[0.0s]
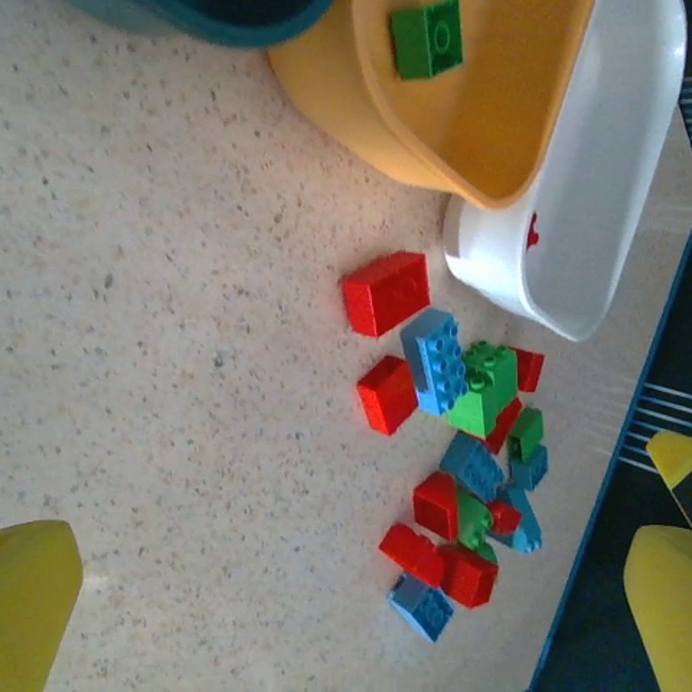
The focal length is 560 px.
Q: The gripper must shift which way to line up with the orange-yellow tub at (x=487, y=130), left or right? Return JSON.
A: {"result": "right"}
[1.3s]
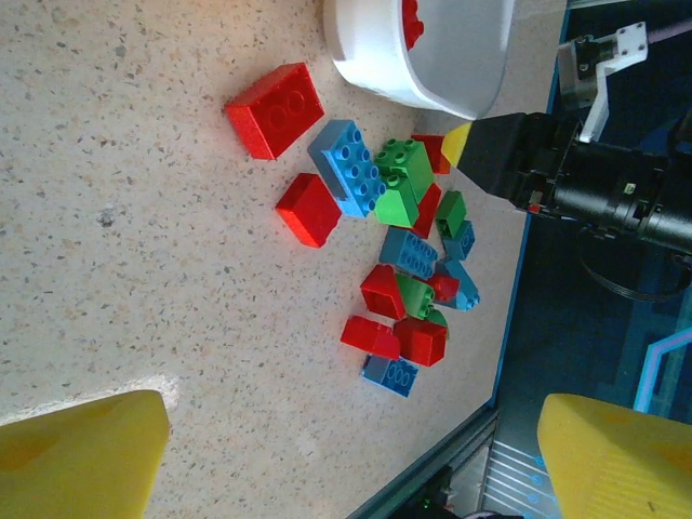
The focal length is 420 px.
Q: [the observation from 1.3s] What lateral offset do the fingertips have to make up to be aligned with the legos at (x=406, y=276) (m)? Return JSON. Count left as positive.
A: {"left_m": -0.050}
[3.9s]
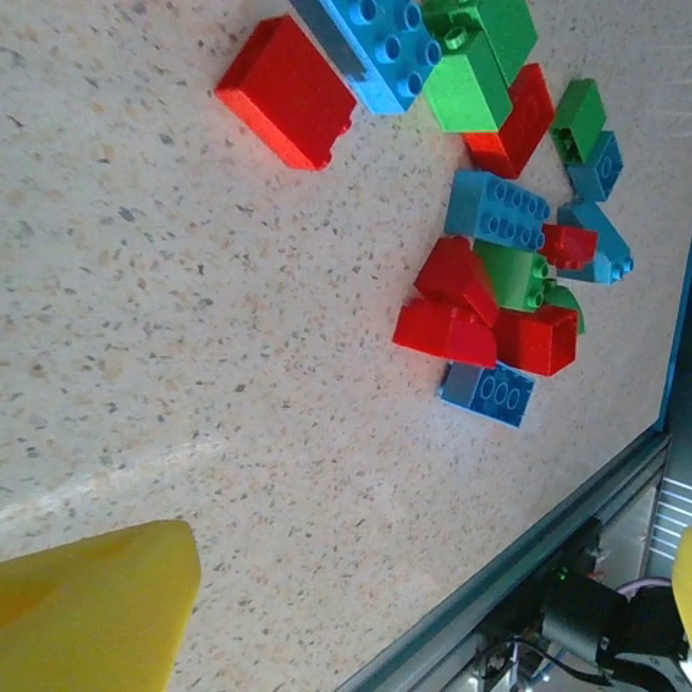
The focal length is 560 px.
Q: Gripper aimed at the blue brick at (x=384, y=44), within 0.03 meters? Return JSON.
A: {"result": false}
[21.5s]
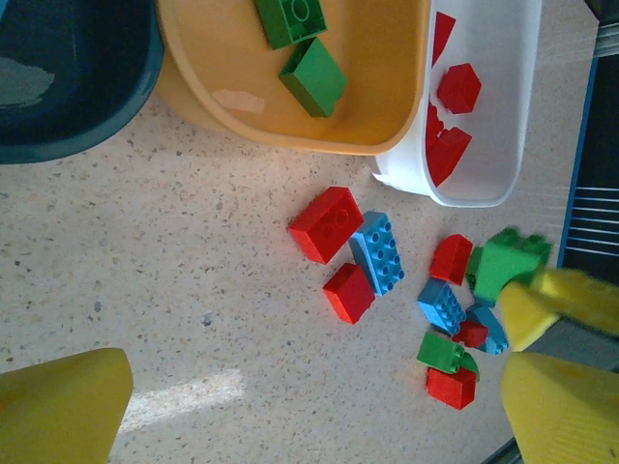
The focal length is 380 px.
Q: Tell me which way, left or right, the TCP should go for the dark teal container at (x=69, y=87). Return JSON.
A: {"result": "left"}
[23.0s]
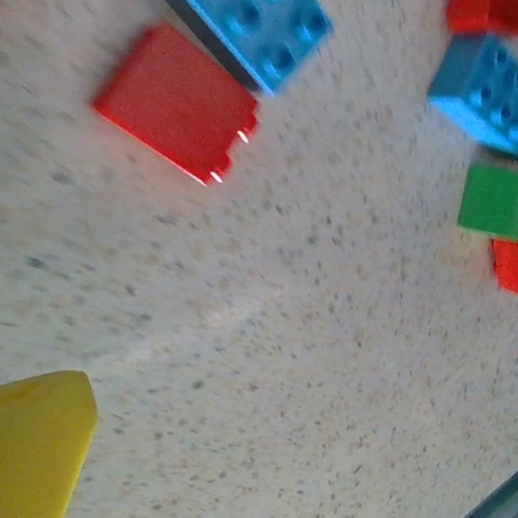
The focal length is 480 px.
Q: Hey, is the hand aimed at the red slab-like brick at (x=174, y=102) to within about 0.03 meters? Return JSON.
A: {"result": false}
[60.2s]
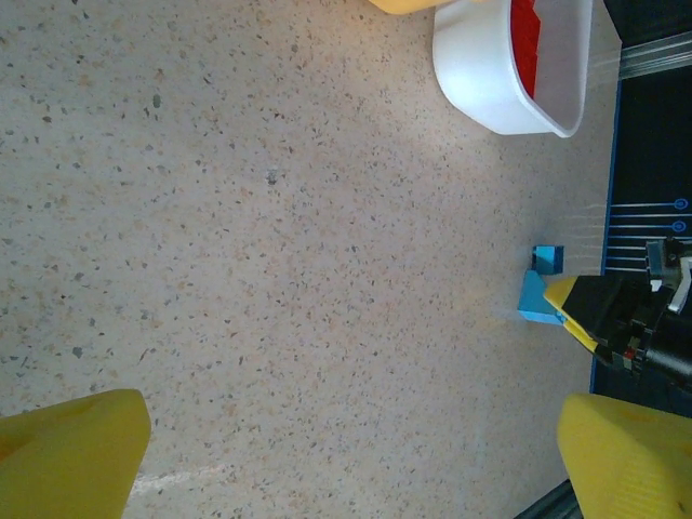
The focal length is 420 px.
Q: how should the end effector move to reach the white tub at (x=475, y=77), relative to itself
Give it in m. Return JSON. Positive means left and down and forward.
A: {"left_m": -0.083, "down_m": -0.053, "forward_m": 0.248}
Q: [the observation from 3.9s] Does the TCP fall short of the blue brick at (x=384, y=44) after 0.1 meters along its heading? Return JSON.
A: {"result": true}
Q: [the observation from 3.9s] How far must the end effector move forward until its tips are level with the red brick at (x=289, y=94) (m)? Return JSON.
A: {"result_m": 0.132}
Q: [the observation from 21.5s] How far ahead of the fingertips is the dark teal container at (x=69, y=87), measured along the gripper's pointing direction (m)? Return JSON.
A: {"result_m": 0.109}
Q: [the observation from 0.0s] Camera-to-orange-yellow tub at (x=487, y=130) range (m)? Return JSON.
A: {"result_m": 0.312}
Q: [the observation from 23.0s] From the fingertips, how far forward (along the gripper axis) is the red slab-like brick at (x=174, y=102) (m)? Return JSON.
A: {"result_m": 0.069}
